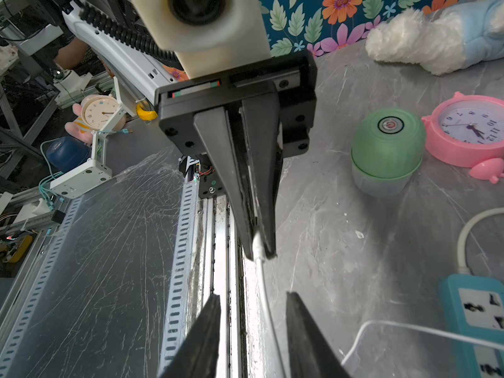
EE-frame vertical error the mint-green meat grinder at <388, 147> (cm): up: 0.7
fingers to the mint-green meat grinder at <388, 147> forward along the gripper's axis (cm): 19.4
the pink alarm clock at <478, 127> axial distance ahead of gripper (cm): 25.7
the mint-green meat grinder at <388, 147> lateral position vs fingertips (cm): right: 17.4
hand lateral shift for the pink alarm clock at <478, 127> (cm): right: 34.2
